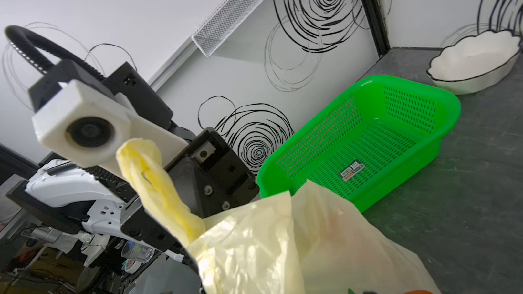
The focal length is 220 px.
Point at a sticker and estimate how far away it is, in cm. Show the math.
Position in the image: (357, 167)
Opposite edges: (342, 179), (361, 163)
Apparent span = sqrt((361 - 342)^2 + (179 - 163)^2) = 25 px
Actual span: about 5.5 cm
Depth = focal length * actual span / apparent span = 220 * 5.5 / 25 = 48.4 cm
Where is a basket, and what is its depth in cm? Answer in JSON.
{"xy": [372, 138], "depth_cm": 52.3}
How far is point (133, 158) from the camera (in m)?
0.10
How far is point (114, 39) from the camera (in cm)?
52.4
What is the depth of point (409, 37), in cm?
65.3
